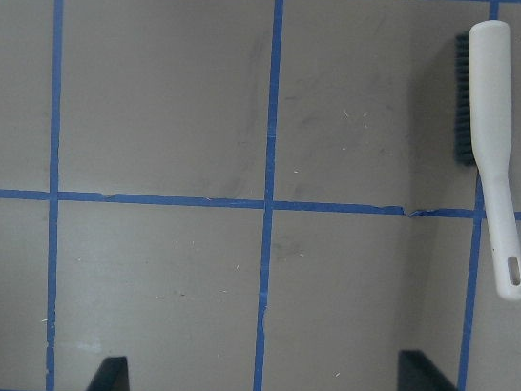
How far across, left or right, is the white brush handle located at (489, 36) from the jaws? About 9.7 inches to the right.
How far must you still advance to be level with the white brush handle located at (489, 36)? Roughly 11.9 inches ahead of the tips.
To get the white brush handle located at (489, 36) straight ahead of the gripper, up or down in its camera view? Up from the camera's view.
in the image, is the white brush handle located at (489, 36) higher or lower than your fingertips The white brush handle located at (489, 36) is higher in the image.
